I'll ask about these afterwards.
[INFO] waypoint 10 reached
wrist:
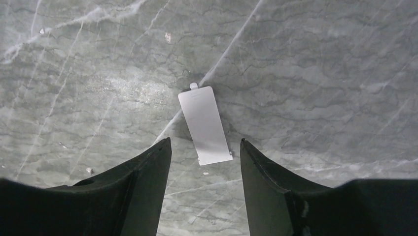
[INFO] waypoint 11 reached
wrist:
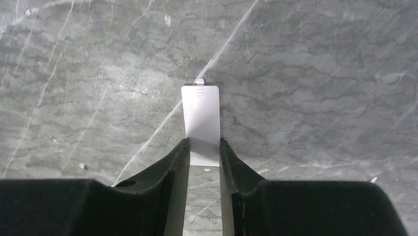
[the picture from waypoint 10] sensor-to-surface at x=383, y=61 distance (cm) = 13
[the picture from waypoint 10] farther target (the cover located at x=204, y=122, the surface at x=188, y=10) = cover located at x=204, y=122
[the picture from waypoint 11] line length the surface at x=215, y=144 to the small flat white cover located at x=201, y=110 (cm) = 3
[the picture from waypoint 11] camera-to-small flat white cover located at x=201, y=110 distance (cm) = 14
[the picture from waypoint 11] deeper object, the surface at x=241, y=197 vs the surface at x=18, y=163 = surface at x=18, y=163
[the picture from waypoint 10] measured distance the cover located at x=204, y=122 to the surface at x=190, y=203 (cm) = 8
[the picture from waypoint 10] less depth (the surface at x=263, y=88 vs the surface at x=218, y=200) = surface at x=263, y=88
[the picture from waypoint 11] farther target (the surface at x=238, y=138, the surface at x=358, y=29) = surface at x=238, y=138
